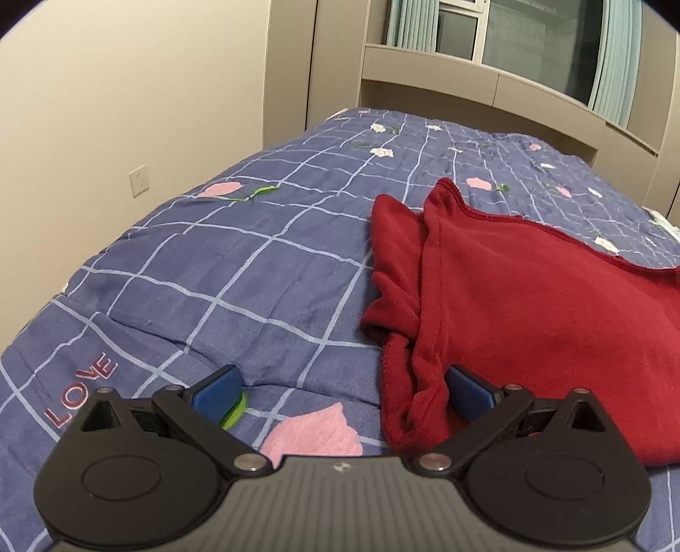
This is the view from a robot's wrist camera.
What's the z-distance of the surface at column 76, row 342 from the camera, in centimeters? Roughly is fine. 14 centimeters.
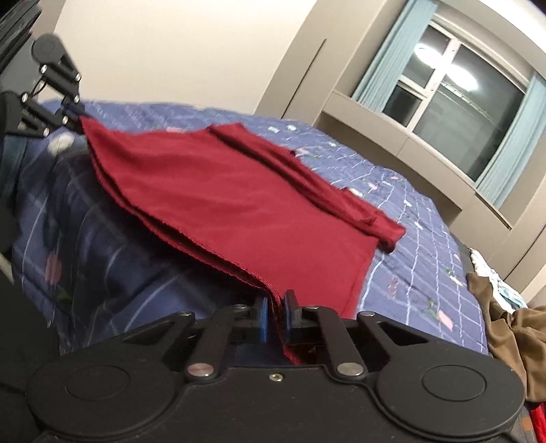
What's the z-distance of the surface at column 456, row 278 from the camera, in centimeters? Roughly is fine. 51 centimeters.
